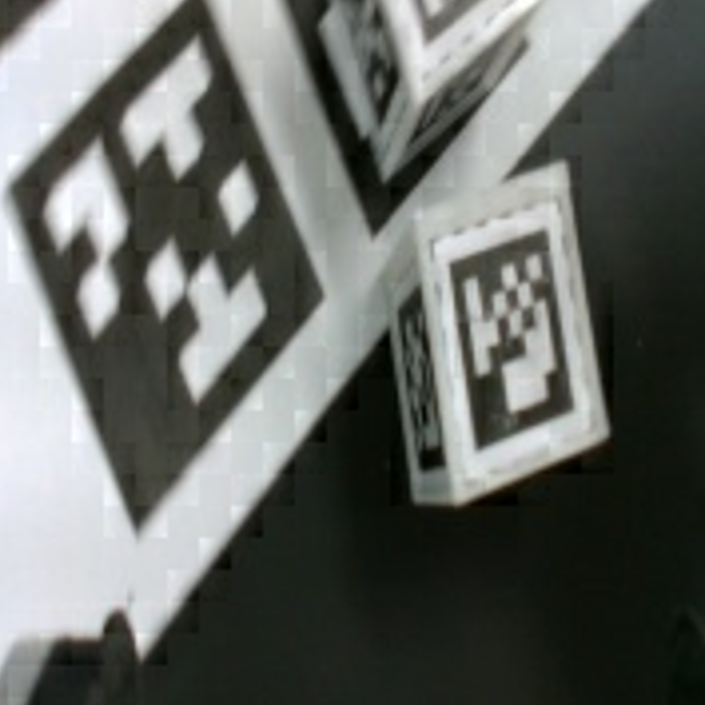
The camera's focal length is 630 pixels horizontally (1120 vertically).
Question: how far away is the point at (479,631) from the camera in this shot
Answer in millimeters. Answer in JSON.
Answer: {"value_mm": 138}

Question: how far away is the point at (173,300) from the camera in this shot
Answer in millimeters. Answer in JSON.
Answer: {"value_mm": 134}

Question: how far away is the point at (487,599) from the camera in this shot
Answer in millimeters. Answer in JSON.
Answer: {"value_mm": 139}

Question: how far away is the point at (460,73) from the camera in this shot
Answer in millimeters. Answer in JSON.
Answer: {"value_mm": 120}

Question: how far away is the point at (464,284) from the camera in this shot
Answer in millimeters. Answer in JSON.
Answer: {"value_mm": 115}

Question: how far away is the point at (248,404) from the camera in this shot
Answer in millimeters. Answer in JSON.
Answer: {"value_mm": 135}

